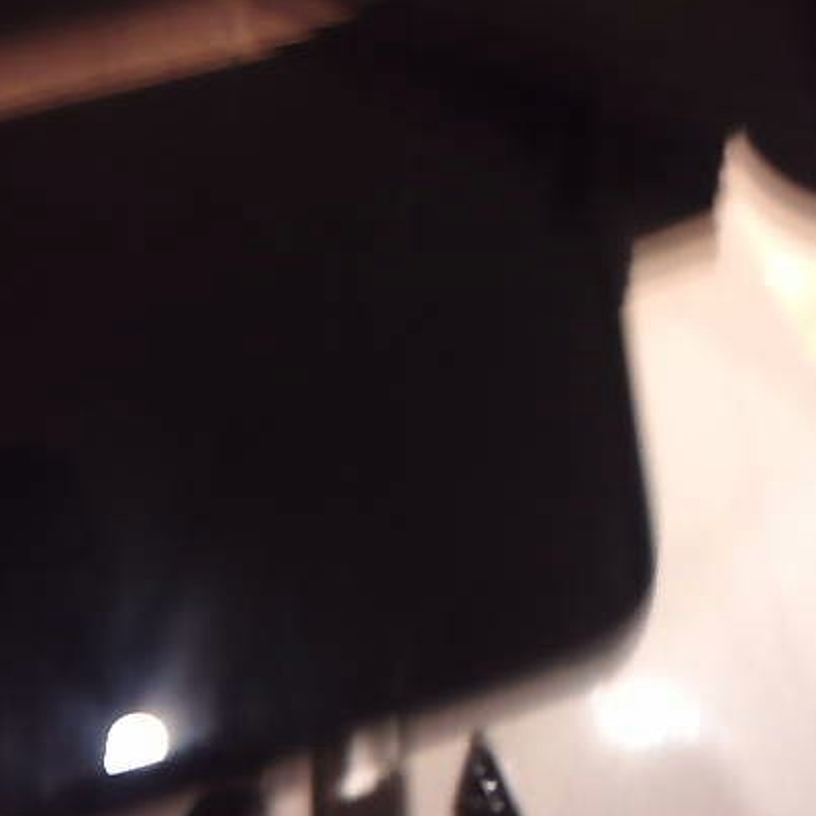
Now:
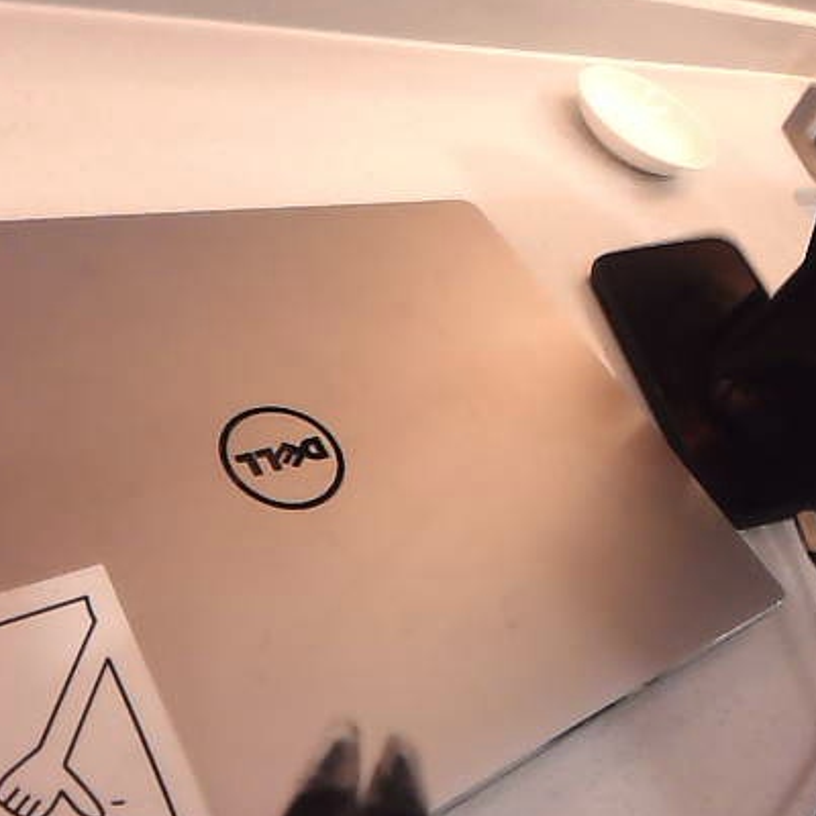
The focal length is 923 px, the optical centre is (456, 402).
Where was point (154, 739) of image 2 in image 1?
out of view
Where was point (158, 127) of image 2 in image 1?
out of view
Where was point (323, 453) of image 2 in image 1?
out of view
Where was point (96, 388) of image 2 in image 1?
out of view
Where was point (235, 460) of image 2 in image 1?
out of view
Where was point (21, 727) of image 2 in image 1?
out of view
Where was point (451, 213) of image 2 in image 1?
out of view
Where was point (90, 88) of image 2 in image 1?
out of view
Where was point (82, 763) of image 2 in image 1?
out of view
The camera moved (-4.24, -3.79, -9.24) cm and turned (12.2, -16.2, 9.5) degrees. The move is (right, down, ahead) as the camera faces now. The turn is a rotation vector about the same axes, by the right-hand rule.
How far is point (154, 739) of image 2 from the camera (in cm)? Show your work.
Same point in image 1: out of view, so can't triangulate
Depth by eye: about 22.0 cm
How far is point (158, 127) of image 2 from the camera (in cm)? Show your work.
Same point in image 1: out of view, so can't triangulate
Depth by eye: about 40.8 cm
